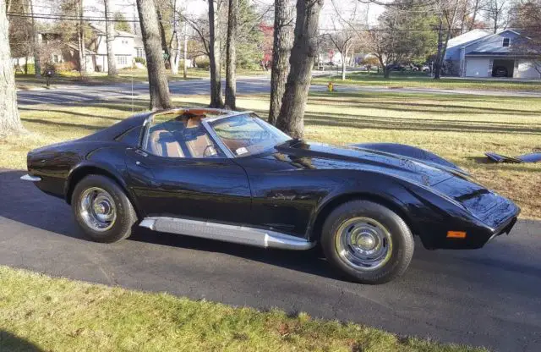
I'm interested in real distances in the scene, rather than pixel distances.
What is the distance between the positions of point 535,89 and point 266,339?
45.2 metres

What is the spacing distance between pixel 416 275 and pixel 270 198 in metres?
1.39

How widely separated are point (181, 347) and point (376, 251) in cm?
172

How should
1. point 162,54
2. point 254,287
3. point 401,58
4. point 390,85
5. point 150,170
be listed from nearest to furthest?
point 254,287 → point 150,170 → point 162,54 → point 390,85 → point 401,58

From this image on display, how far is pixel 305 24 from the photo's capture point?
9562mm

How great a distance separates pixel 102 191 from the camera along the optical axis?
4.91 meters

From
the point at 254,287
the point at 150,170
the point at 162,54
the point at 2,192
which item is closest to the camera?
the point at 254,287

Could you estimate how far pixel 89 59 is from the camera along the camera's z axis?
210 feet

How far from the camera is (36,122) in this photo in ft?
50.2

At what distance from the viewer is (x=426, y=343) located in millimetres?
3045

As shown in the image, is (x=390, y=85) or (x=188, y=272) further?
(x=390, y=85)

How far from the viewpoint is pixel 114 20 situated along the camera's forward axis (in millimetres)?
45188

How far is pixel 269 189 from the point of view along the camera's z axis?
4133mm

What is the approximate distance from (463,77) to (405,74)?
821cm

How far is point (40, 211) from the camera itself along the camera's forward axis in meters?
6.11

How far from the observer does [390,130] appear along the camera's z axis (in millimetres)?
14180

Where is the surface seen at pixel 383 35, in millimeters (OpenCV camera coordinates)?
(13805, -17217, 60562)

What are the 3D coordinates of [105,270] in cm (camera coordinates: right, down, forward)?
(-143, 82, 428)

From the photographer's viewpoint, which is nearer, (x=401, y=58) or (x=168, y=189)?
(x=168, y=189)

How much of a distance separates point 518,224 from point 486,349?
302 centimetres

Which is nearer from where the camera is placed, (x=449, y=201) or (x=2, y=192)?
(x=449, y=201)

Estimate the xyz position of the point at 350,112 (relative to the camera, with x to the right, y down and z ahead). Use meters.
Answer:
(3.30, -2.63, 20.42)

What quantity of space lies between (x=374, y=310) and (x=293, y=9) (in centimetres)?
972
